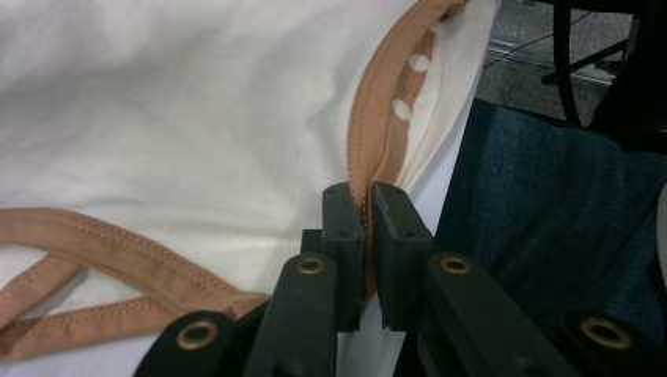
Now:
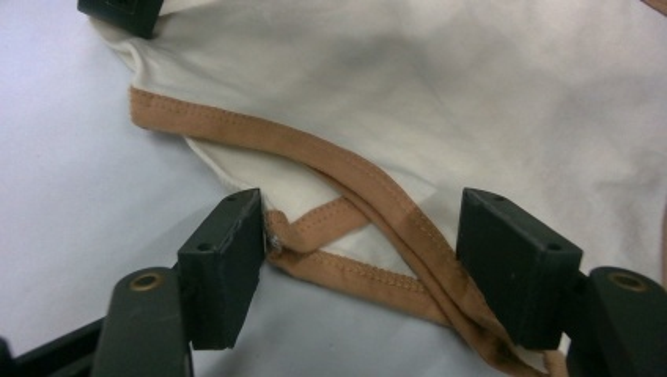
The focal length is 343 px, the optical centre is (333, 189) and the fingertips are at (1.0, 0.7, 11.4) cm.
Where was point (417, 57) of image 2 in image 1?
[115, 80]
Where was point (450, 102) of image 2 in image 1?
[158, 109]
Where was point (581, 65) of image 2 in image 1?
[280, 18]
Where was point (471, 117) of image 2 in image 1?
[179, 113]
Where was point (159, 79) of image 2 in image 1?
out of view
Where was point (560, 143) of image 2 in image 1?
[266, 99]
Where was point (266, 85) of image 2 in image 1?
out of view
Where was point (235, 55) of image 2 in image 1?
out of view
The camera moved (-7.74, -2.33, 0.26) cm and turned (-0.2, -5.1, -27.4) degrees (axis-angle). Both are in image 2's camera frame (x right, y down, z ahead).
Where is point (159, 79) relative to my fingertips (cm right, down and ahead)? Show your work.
Same point in image 1: out of view, so can't triangulate
Depth ≈ 11.5 cm
Right of the camera = (x - centre x) × depth / focal length = (159 - 333) × 11.5 / 343 = -5.8 cm
Down from the camera = (y - centre y) × depth / focal length = (79 - 189) × 11.5 / 343 = -3.7 cm
Offset = (right, down, depth) - fingertips = (-5.8, -3.7, 11.5) - (1.0, 0.7, 11.4) = (-6.8, -4.4, 0.1) cm
Is that point where the fingertips would close? no
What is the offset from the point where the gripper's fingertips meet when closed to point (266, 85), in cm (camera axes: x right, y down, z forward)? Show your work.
Same point in image 1: out of view, so can't triangulate
Depth ≈ 13.3 cm
Right of the camera = (x - centre x) × depth / focal length = (266 - 333) × 13.3 / 343 = -2.6 cm
Down from the camera = (y - centre y) × depth / focal length = (85 - 189) × 13.3 / 343 = -4.0 cm
Offset = (right, down, depth) - fingertips = (-2.6, -4.0, 13.3) - (1.0, 0.7, 11.4) = (-3.6, -4.7, 1.9) cm
Is that point where the fingertips would close? no
